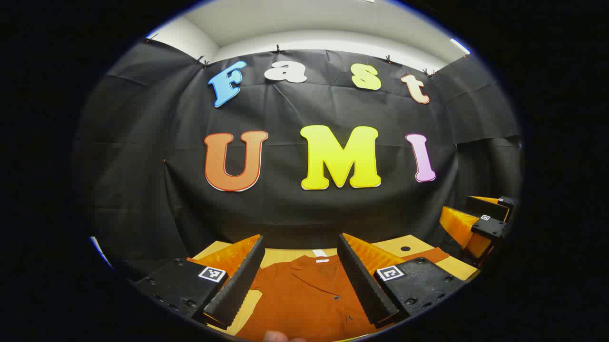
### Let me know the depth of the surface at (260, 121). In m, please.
Roughly 0.59 m.

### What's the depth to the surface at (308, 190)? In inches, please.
Depth: 22 in.

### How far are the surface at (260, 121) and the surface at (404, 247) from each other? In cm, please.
About 87 cm.

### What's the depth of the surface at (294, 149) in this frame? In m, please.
Looks like 0.57 m.

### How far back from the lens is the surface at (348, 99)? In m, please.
Maybe 0.57 m.

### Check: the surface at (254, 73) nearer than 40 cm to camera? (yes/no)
no

